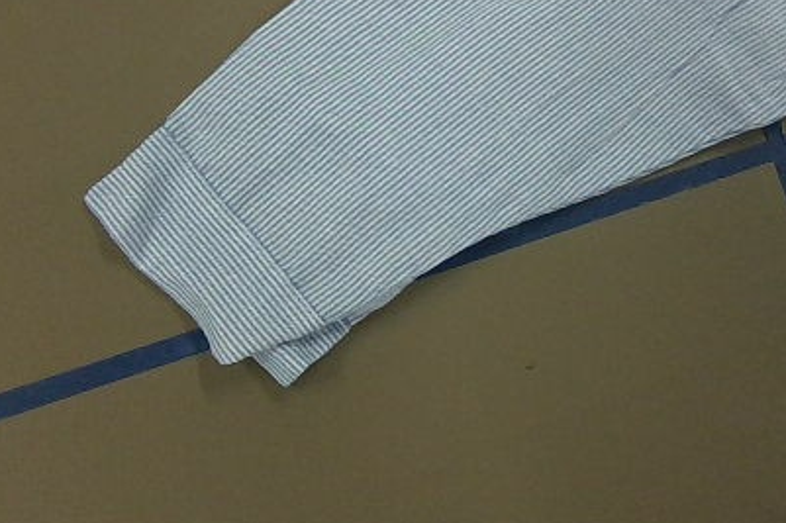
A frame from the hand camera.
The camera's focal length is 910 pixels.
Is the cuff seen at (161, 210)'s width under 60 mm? Yes.
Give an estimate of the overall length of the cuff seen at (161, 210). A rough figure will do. ~97 mm.
